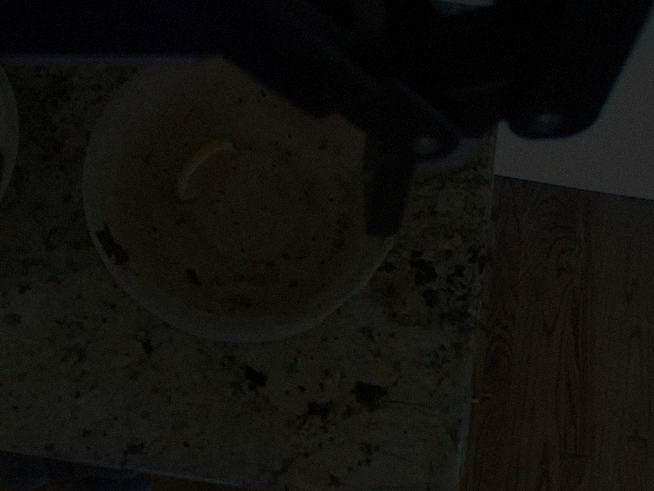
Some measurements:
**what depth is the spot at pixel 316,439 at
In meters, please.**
roughly 0.461 m

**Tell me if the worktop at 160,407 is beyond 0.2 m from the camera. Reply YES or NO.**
YES

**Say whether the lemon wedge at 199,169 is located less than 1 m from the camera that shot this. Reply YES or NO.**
YES

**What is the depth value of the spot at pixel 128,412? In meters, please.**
roughly 0.454 m

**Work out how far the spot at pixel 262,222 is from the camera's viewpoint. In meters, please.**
roughly 0.488 m

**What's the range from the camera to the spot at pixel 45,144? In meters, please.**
roughly 0.495 m

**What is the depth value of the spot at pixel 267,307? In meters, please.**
roughly 0.444 m

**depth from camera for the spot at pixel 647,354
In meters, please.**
roughly 1.684 m

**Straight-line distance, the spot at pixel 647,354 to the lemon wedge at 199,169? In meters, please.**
roughly 1.527 m

